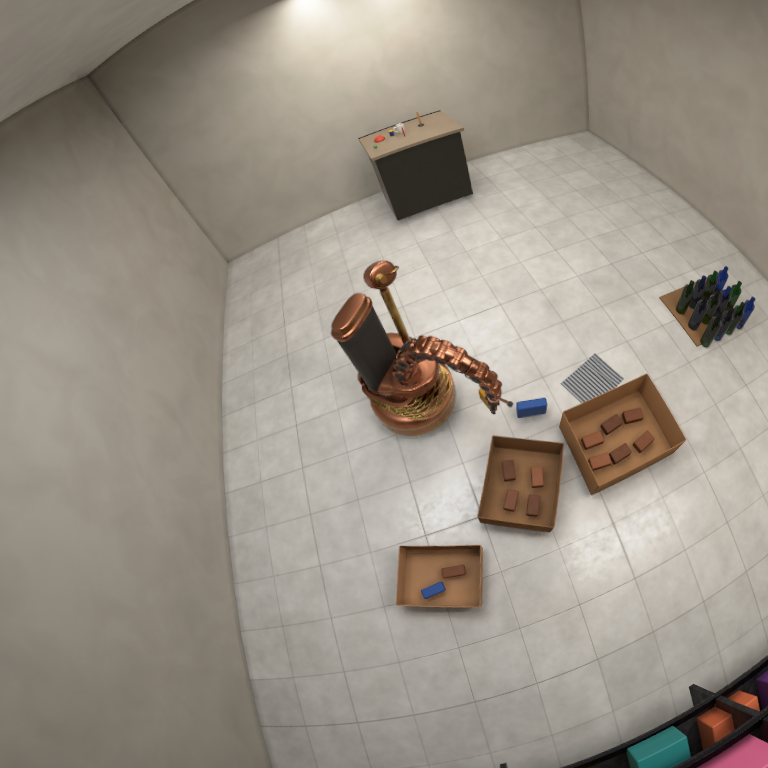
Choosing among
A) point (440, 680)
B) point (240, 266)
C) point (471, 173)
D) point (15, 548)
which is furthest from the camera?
point (240, 266)

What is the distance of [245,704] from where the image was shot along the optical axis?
175.2 centimetres

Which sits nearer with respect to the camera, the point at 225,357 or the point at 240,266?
the point at 225,357

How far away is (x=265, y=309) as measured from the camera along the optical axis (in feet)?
11.872

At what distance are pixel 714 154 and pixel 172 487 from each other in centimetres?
501.5

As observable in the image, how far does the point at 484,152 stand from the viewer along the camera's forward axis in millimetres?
3890

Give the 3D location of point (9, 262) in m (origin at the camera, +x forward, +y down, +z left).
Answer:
(1.290, -0.642, 1.980)

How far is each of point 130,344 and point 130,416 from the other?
53.1cm

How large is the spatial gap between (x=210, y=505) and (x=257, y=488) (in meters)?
0.373

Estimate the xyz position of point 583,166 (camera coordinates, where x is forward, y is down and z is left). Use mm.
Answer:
(3394, -2385, -2187)

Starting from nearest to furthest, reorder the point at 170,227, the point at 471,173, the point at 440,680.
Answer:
the point at 440,680 < the point at 170,227 < the point at 471,173

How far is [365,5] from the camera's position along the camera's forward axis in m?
2.311

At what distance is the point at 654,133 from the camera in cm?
267.7

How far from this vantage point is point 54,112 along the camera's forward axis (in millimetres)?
1630

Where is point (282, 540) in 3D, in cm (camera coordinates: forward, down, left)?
(239.0, 104.7, 67.9)

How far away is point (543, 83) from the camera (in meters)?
3.191

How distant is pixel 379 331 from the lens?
2184 mm

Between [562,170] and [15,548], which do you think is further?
[562,170]

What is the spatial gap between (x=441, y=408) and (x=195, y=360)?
207.6 centimetres

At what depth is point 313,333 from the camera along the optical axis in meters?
3.239

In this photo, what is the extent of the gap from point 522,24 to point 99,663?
5846mm

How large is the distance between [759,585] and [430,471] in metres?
2.281

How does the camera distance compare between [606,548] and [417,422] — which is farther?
[417,422]
